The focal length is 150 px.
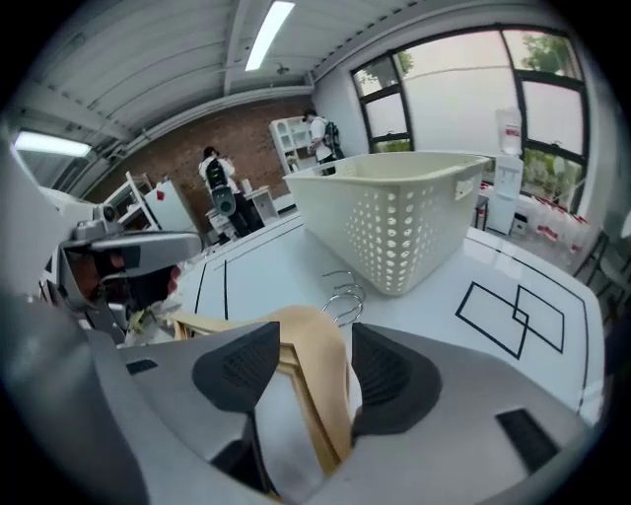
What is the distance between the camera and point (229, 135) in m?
2.315

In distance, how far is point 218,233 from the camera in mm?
2434

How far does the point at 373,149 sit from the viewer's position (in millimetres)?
2677

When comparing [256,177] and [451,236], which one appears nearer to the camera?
[451,236]

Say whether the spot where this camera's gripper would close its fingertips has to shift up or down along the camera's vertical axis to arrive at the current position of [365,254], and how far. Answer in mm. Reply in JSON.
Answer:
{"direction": "up", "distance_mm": 48}

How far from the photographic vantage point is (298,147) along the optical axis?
9.354 feet

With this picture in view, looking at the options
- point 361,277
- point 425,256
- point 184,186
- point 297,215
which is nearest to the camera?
point 425,256

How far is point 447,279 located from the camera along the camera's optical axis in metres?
0.164

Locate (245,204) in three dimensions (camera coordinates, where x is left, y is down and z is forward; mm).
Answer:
(1170, -793, 2402)

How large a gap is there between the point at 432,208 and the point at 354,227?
0.082 meters

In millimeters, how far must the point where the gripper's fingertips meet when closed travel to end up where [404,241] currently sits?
103

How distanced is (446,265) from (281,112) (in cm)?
397.5

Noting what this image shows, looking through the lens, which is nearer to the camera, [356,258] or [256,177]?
[356,258]

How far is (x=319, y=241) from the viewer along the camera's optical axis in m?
0.336

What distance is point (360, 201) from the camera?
0.423 feet

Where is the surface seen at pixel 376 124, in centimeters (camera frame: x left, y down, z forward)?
(-121.8, -245.5, 228.3)

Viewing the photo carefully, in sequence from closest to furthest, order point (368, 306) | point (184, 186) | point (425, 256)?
point (425, 256) < point (368, 306) < point (184, 186)

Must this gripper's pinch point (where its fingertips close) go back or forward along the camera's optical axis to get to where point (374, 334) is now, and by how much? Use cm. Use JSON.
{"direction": "back", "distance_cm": 4.8}

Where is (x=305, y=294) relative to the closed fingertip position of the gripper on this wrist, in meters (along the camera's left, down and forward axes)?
(0.006, 0.015, 0.119)

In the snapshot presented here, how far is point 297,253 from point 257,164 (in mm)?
3330

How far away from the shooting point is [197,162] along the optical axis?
7.271 feet

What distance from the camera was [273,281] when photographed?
0.270 metres

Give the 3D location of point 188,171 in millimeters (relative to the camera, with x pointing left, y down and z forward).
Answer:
(2419, -1539, 2191)

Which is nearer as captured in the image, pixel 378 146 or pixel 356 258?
pixel 356 258

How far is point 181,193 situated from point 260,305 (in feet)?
10.533

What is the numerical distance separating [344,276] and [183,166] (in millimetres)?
3579

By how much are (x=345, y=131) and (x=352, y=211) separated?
3638 mm
